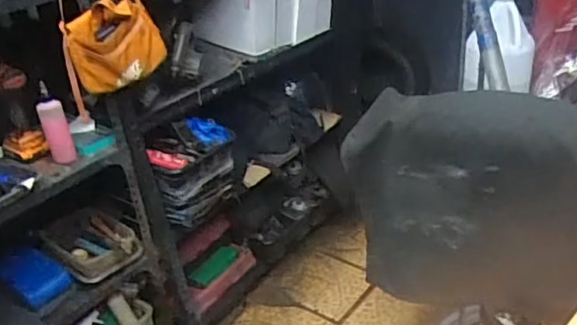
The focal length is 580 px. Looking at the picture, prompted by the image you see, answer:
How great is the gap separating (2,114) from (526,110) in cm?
116.4

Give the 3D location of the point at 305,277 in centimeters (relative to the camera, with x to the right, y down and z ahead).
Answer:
(6.1, 41.3, 207.6)

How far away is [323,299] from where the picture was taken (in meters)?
1.996

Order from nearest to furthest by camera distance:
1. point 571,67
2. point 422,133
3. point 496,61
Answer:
1. point 422,133
2. point 496,61
3. point 571,67

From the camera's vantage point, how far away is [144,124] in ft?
4.918

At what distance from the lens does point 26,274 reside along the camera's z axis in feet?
5.023

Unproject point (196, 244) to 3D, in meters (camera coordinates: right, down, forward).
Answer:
(-0.300, 0.266, 1.891)

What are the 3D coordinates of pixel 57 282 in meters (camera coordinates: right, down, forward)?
(-0.615, 0.320, 1.554)

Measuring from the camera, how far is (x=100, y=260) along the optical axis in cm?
149.8

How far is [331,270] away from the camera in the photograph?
210.1 cm

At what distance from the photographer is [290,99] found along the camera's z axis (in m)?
1.949

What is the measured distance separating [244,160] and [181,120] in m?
0.364

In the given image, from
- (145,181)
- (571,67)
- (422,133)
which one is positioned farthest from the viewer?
(145,181)

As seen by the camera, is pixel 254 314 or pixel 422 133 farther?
pixel 254 314

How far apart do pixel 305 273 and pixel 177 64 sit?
918 millimetres

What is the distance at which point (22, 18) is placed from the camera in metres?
1.275

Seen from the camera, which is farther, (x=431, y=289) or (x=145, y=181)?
(x=145, y=181)

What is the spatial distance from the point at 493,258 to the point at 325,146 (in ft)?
4.059

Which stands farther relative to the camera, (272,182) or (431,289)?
(272,182)

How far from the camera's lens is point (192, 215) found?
159.2cm

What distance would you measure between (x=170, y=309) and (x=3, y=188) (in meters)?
0.707

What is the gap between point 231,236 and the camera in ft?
6.519

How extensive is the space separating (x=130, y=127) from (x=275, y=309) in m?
0.836
